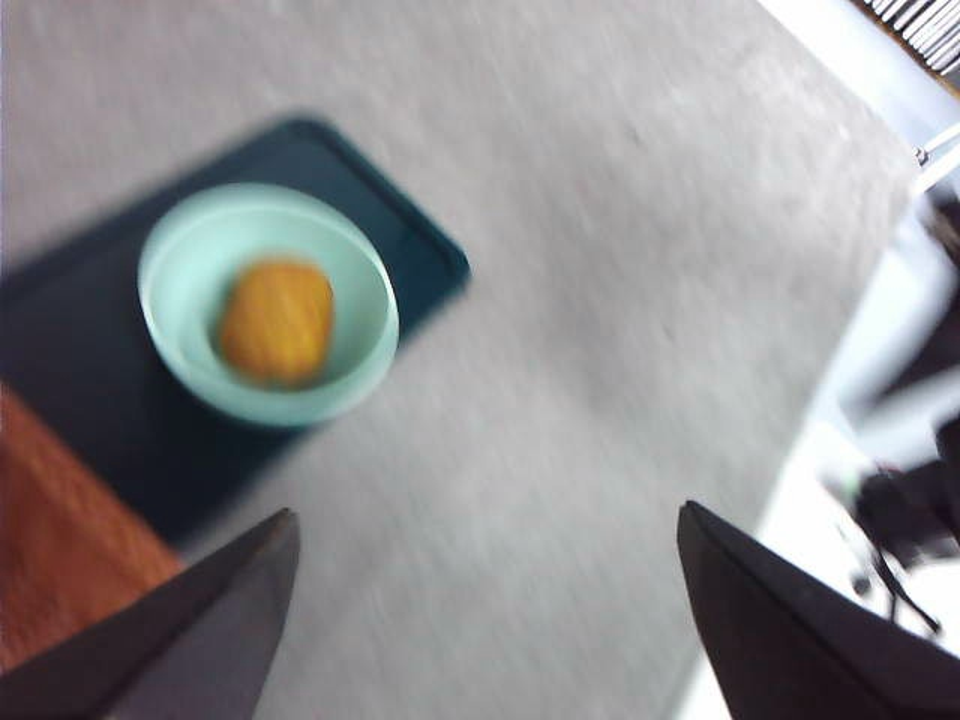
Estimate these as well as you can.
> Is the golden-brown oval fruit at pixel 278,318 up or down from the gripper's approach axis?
In the gripper's frame, the vertical direction toward the golden-brown oval fruit at pixel 278,318 is down.
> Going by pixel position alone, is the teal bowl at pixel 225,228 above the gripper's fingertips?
Yes.
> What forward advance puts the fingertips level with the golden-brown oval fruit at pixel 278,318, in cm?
Around 22.9 cm forward.
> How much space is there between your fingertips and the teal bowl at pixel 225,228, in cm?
The fingertips are 29.8 cm from the teal bowl at pixel 225,228.
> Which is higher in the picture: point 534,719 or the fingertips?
The fingertips are higher in the picture.
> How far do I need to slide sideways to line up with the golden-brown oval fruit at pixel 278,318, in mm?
Something like 110 mm to the left.
